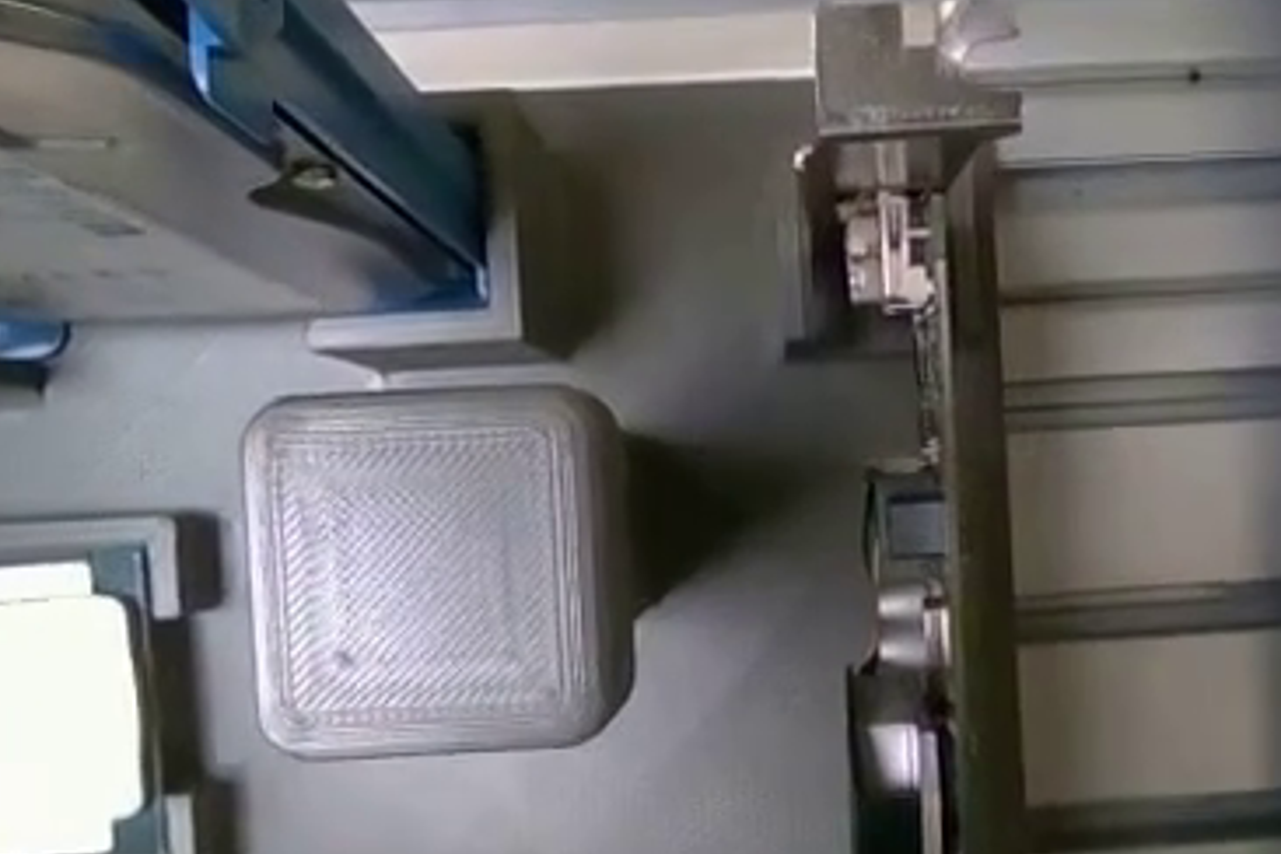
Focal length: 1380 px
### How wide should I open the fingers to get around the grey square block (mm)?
29 millimeters.

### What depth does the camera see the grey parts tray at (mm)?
245 millimeters.

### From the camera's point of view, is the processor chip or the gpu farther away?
The processor chip.

